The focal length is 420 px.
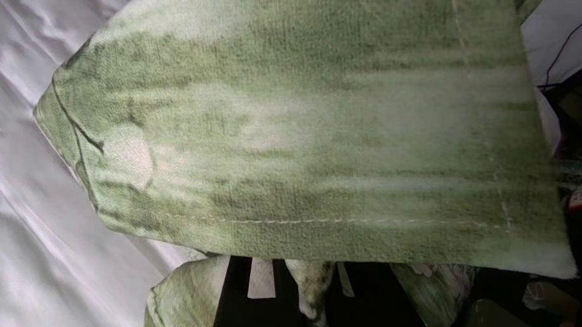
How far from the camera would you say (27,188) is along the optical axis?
30.9cm

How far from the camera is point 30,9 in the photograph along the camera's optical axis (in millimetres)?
394

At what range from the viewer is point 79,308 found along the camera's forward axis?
285 mm

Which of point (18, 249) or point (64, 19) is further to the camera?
point (64, 19)

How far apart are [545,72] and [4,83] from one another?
1.10m

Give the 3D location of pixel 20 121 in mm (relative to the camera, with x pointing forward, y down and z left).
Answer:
(334, -36, 230)

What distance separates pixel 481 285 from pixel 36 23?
529 millimetres

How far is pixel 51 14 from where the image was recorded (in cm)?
40.0

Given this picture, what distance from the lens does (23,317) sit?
0.885 feet

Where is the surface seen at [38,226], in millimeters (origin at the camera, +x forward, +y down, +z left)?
(301, 49, 196)

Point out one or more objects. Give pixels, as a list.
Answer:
- shirt (305, 117)

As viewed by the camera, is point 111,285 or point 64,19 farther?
point 64,19

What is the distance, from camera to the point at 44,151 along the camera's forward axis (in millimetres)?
331

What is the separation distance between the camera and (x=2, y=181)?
305mm

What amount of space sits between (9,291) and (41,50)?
0.22 meters

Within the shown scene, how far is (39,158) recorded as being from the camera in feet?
1.07

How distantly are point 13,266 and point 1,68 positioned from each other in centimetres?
18.2
